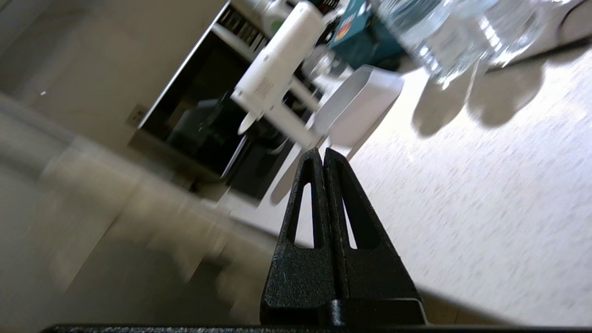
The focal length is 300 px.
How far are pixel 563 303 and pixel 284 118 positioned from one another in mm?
492

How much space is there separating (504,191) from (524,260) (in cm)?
6.9

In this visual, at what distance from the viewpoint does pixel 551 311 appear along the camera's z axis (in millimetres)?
215

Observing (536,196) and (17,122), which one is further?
(17,122)

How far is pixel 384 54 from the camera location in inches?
22.61

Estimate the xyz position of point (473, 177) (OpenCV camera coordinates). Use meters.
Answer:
(0.188, 0.011, 0.318)

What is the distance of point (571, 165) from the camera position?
0.26m

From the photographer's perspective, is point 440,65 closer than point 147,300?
Yes

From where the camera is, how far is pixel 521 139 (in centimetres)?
30.0

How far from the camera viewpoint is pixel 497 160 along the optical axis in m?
0.31

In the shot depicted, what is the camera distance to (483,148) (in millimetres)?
328

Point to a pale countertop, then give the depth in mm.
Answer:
(485, 194), 298 mm

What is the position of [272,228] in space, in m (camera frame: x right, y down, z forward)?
(-0.050, 0.118, 0.579)

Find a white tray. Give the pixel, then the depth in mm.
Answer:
[356, 107], 500 mm

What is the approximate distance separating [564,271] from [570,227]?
0.117 feet

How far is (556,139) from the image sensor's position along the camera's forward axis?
0.28 meters

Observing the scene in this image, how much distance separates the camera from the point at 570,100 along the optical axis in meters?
0.28

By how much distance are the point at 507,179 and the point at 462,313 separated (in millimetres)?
134

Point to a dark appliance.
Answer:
[204,120]

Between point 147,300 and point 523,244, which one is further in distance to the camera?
point 147,300
